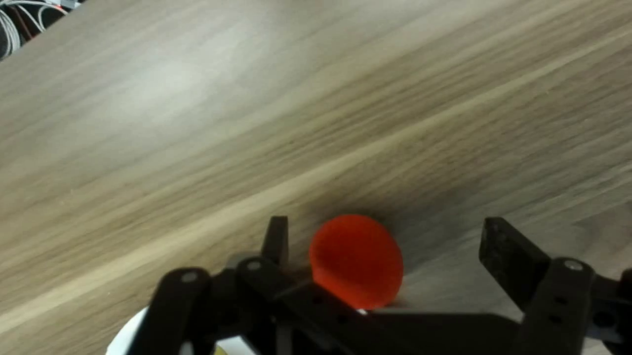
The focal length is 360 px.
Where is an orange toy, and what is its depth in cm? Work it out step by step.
Pixel: (356, 260)
Edge pixels: (317, 232), (399, 287)
Size in the image = √((399 − 317)² + (287 − 232)²) = 99 px
Real size ≈ 4.5 cm
Distance from the camera = focal length × real size / size in the image = 360 × 4.5 / 99 = 16.4 cm
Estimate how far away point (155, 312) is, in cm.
9.2
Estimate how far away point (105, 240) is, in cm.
21.1
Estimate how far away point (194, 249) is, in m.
0.21
